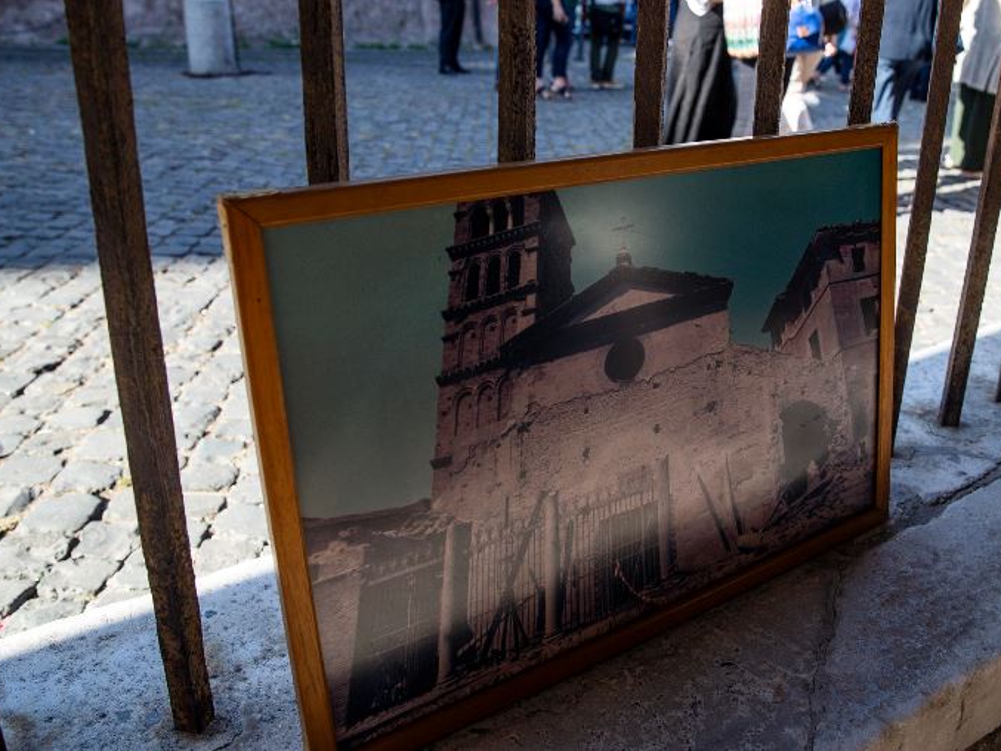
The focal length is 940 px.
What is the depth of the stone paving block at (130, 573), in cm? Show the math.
Opposite edges: (138, 549), (138, 591)
Real span: about 10.2 cm
Span in pixels = 591 - 549 = 42 px
Distance = focal length * real span / span in pixels = 940 * 10.2 / 42 = 228.3 cm
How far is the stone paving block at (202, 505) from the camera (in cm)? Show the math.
Opposite edges: (184, 503), (225, 503)
Real span: about 11.6 cm
Span in pixels = 225 - 184 = 41 px
Distance = focal length * real span / span in pixels = 940 * 11.6 / 41 = 266.0 cm
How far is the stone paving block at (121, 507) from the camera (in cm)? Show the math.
Opposite edges: (128, 486), (128, 528)
Real span: about 11.7 cm
Span in pixels = 528 - 486 = 42 px
Distance = focal length * real span / span in pixels = 940 * 11.7 / 42 = 261.9 cm
